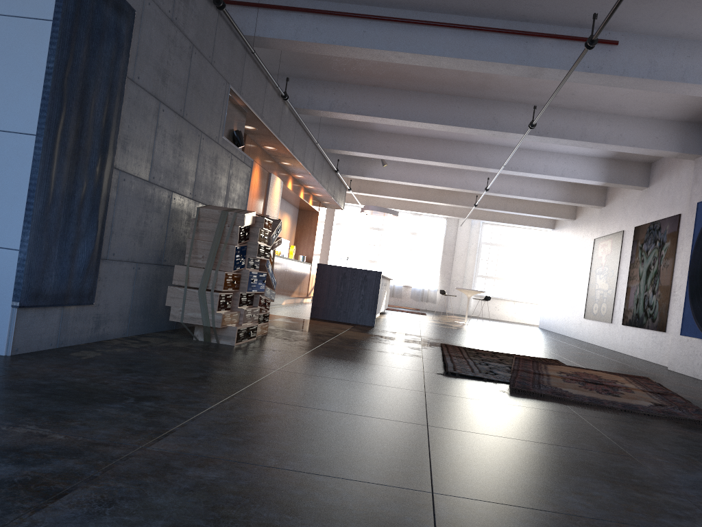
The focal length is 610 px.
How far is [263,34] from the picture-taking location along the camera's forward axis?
7240 millimetres

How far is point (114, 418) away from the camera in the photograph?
8.61 ft

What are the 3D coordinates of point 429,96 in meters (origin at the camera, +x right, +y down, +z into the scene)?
(0.86, -2.96, 9.99)

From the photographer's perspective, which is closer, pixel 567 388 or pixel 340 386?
pixel 340 386

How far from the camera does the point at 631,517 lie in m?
2.24

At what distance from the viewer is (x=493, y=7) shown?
22.3 ft

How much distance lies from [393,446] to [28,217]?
2.60m

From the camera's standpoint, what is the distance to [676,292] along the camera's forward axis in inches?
413

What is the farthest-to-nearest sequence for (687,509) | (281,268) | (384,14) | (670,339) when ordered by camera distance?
(281,268)
(670,339)
(384,14)
(687,509)

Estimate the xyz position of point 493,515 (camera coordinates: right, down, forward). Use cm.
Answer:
(40, 81, 207)

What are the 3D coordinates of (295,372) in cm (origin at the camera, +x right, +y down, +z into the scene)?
(-60, 71, 447)

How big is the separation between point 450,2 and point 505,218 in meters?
15.0

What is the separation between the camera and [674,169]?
11.3 m

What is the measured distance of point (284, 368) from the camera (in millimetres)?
4594

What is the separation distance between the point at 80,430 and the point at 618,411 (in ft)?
12.7

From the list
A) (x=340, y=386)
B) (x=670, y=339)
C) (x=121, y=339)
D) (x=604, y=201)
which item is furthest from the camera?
(x=604, y=201)

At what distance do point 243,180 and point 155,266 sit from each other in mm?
2542

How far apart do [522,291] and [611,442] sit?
21148 millimetres

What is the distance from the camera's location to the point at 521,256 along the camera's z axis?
24232 mm

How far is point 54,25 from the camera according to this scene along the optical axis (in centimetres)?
368

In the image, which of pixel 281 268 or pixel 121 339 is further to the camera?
pixel 281 268

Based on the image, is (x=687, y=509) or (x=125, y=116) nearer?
(x=687, y=509)

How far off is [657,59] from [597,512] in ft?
20.4
